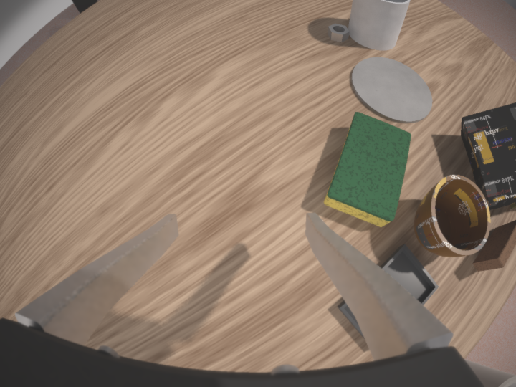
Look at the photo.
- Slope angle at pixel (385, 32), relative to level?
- 90°
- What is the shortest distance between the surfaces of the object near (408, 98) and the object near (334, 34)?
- 4.5 cm
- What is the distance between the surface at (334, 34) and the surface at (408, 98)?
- 12.8 cm
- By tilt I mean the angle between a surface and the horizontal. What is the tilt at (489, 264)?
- 90°
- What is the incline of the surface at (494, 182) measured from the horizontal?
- 34°
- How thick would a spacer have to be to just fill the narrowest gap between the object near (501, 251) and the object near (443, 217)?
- 2.8 cm
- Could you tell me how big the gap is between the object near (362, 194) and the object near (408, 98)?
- 2.8 cm
